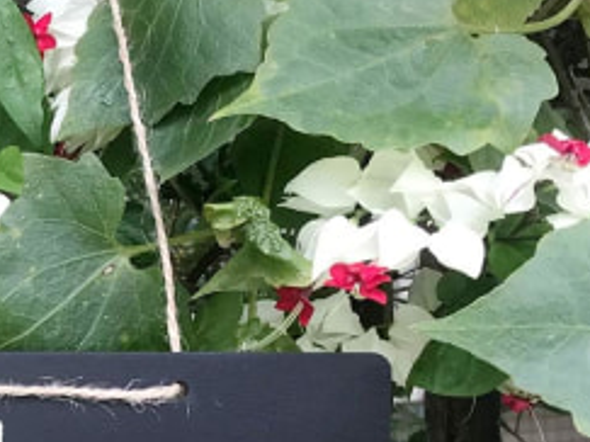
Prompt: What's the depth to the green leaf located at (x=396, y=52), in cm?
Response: Approx. 72.5 centimetres

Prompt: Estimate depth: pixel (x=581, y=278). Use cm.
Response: Approx. 70.9 centimetres

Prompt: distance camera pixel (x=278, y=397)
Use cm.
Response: Approx. 70.5 centimetres

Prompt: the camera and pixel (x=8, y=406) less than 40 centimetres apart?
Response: No

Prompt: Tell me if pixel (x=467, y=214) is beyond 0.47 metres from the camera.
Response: Yes

